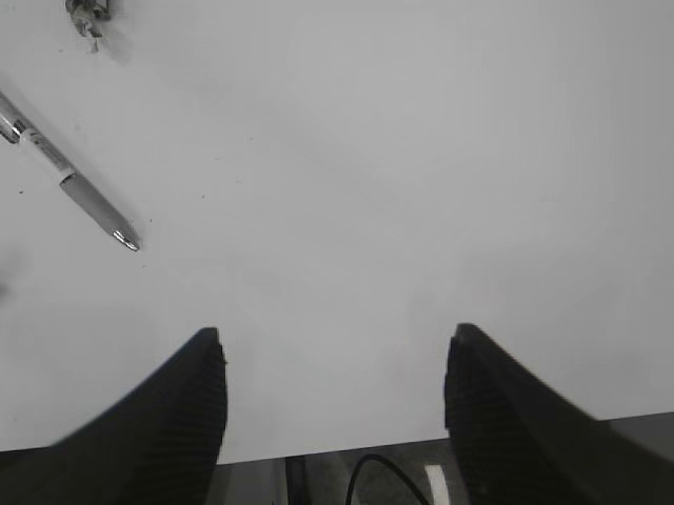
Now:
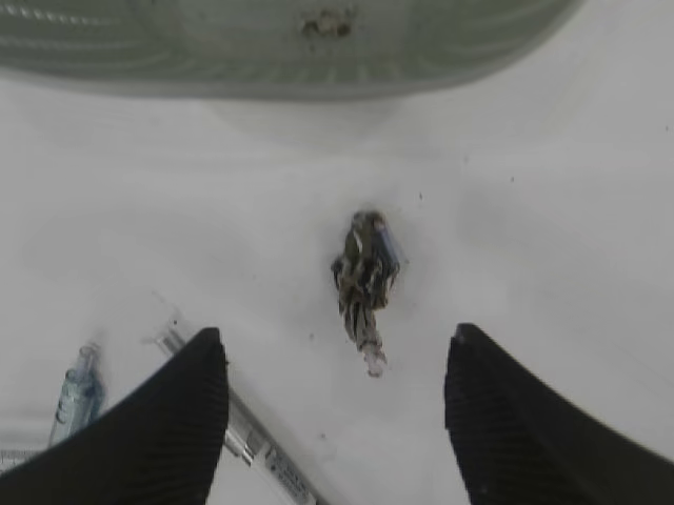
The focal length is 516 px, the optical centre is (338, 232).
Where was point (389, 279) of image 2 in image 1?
out of view
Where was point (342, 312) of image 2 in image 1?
[67, 9]
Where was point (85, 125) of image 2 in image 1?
out of view
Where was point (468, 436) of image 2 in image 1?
on the gripper
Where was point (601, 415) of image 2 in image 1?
[269, 96]
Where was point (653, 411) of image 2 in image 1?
[301, 91]
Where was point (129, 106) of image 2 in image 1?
out of view
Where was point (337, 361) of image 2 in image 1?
[81, 69]
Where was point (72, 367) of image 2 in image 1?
out of view
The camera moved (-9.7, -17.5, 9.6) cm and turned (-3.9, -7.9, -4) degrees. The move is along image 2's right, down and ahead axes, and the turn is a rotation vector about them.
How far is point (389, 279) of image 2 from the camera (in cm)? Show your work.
Same point in image 1: out of view, so can't triangulate
Estimated depth ≈ 18.9 cm
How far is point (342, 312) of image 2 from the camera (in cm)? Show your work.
Same point in image 1: (67, 9)
Lens distortion: small
Without the rotation = (67, 9) rotated by (3.9, 7.9, 4) degrees = (162, -35)
Disparity in y = -35 - 312 = -347 px
Pixels from centre = -35 - 232 = -267 px
Depth = (focal length · move down - pixels from centre · move ahead) / disparity = (516 · (-17.5) - (-267) · 9.6) / (-347) = (-9030 - (-2563.2)) / (-347) = -6466.8 / (-347) = 18.6 cm
